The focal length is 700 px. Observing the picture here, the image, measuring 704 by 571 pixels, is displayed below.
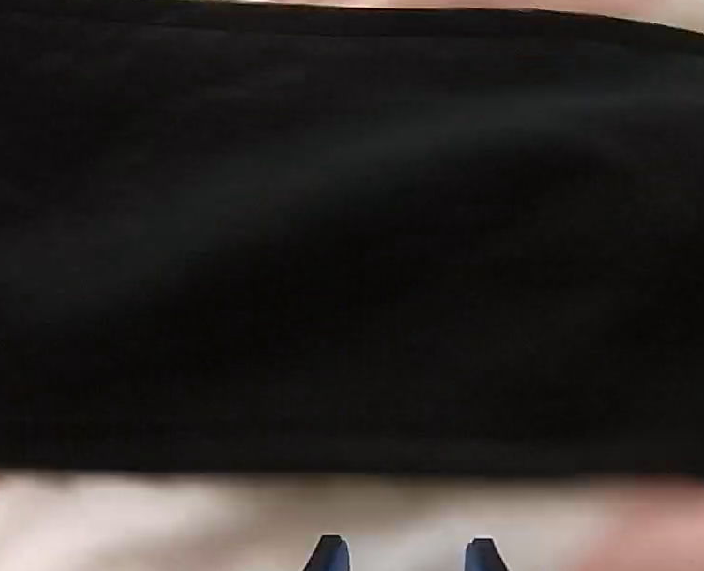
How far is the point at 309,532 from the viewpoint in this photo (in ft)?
0.544

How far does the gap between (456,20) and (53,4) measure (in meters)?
0.134

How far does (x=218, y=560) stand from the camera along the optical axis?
162 millimetres

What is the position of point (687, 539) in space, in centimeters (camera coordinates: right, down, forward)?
(8.9, 6.6, 16.2)

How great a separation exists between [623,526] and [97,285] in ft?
0.500

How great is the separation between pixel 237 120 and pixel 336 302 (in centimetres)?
6.3

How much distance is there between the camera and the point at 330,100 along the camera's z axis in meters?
0.201

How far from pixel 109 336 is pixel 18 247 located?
0.041 m

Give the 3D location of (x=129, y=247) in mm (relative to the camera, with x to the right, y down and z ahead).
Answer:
(-60, -11, 184)

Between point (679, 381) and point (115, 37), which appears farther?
point (115, 37)

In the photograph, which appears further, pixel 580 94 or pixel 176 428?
pixel 580 94

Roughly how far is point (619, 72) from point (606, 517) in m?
0.140

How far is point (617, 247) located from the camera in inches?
7.11

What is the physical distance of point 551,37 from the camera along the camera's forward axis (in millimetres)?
219

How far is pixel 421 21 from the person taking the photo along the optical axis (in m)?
0.221

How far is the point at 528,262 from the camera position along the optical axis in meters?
0.181

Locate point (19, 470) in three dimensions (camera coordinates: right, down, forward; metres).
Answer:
(-0.090, 0.046, 0.168)

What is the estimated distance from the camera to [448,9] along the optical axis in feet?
0.745

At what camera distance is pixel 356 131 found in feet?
0.641

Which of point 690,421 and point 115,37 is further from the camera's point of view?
point 115,37

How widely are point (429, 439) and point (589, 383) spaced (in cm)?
4.5
